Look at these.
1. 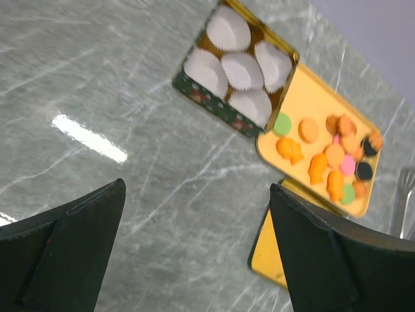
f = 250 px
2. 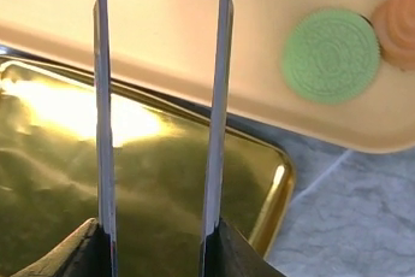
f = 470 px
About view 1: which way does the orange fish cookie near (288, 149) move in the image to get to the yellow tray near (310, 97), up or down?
up

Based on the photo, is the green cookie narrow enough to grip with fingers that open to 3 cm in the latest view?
no

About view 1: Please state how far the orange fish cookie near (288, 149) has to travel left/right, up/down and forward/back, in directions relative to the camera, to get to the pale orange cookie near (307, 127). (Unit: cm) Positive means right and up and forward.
(+4.7, +4.4, +3.0)

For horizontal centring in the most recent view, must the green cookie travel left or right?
left

